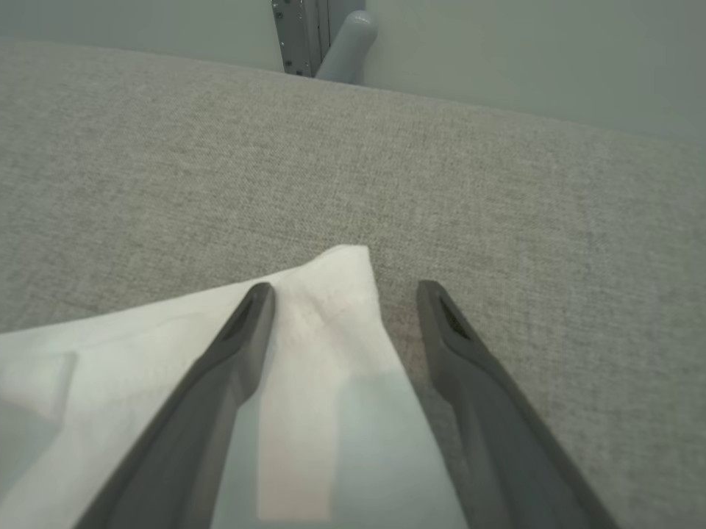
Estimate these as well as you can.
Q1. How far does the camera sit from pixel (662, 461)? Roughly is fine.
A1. 9 centimeters

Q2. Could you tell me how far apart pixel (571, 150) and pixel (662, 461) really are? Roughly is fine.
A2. 11 centimeters

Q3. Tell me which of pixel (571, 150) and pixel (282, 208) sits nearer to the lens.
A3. pixel (282, 208)

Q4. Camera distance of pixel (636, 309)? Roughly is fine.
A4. 11 centimeters

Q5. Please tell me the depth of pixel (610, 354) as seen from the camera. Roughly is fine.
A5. 11 centimeters

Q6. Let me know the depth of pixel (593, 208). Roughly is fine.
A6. 13 centimeters

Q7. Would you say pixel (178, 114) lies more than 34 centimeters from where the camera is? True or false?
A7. false

